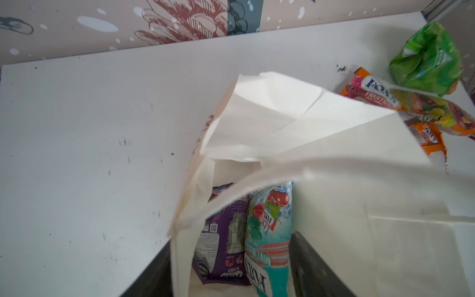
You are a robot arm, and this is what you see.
Input: How far forward must the end effector still travel before its fingertips come level with the purple packet at 223,236?
Output: Something like 4.6 in.
Input: How far to the side of the end effector does the purple packet at 223,236 lie?
Output: 0.7 in to the left, more or less.
